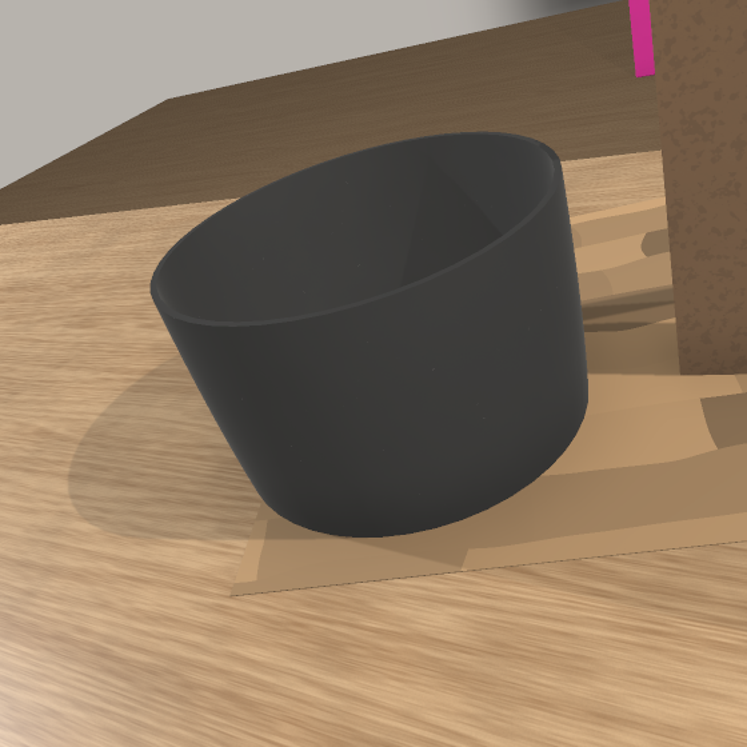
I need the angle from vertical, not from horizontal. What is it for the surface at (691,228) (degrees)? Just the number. 0
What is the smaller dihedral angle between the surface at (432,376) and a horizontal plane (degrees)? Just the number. 89
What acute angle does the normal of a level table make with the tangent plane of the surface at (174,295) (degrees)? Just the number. 1
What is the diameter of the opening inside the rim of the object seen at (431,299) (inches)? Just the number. 8
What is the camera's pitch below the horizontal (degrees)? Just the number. 31
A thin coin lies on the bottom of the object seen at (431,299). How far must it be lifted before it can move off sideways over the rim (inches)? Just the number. 5
